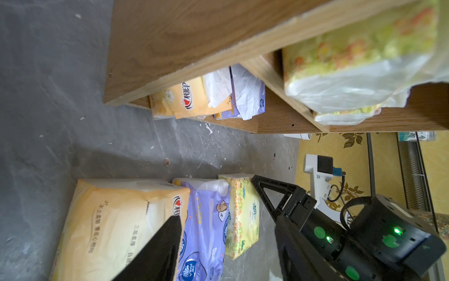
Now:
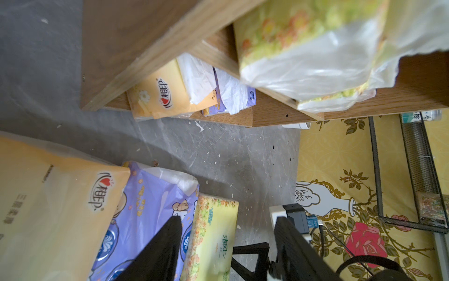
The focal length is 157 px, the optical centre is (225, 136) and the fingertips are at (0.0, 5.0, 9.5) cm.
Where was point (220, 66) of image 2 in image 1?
[262, 77]
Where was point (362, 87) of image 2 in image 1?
[378, 106]
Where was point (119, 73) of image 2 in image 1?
[165, 75]
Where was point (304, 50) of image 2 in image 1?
[357, 72]
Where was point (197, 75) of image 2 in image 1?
[217, 80]
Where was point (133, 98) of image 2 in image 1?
[156, 97]
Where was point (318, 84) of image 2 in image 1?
[345, 100]
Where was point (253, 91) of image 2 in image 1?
[263, 99]
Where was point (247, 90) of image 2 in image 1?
[259, 97]
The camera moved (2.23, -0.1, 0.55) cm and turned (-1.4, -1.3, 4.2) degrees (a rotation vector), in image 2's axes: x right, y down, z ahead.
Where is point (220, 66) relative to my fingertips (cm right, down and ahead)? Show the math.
In image 1: (262, 77)
Lens distortion: small
Corrected for the turn = (262, 77) rotated by (1.4, 1.3, -4.2) degrees = (262, 70)
Parallax in x = 262 - 220 = 42 px
Pixels from centre = 262 - 225 = 37 px
Depth = (focal length * move right - pixels from centre * move ahead) / parallax = (157 * 2.23 - 37 * 0.55) / 42 = (350.11 - 20.35) / 42 = 329.76 / 42 = 7.9 cm
Right of the camera: about -0.2 cm
Down from the camera: about -3.3 cm
From the fingertips = (right, down, depth) - fingertips = (-0.2, -3.3, 7.9) - (0.0, 5.0, 9.5) = (-0.2, -8.3, -1.6) cm
Between the fingers? no
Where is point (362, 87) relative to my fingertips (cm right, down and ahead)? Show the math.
In image 1: (378, 106)
Lens distortion: small
Corrected for the turn = (378, 106) rotated by (1.4, 1.3, -4.2) degrees = (383, 90)
Parallax in x = 383 - 362 = 21 px
Pixels from centre = 383 - 225 = 158 px
Depth = (focal length * move right - pixels from centre * move ahead) / parallax = (157 * 2.23 - 158 * 0.55) / 21 = (350.11 - 86.9) / 21 = 263.21 / 21 = 12.5 cm
Right of the camera: about 10.9 cm
Down from the camera: about -3.6 cm
From the fingertips = (right, down, depth) - fingertips = (10.9, -3.6, 12.5) - (0.0, 5.0, 9.5) = (10.9, -8.6, 3.0) cm
Between the fingers? no
